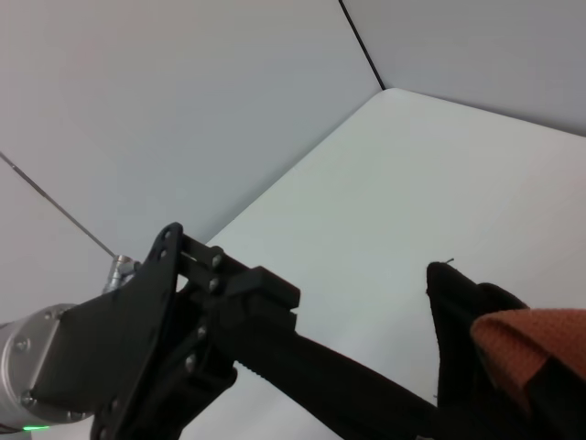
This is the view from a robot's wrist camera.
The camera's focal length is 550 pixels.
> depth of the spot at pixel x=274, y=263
59.4 centimetres.
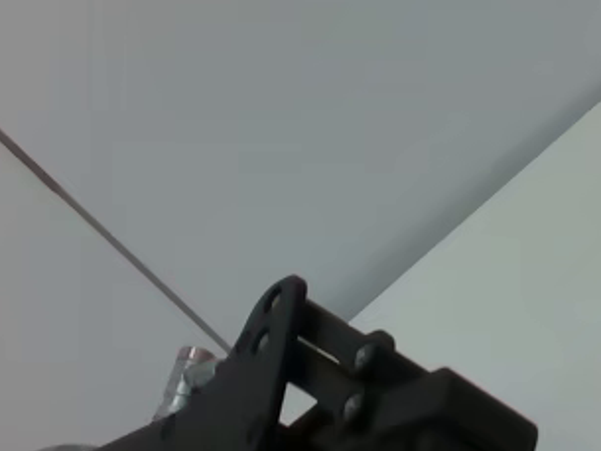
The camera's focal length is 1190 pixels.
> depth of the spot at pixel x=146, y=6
62.4 centimetres.
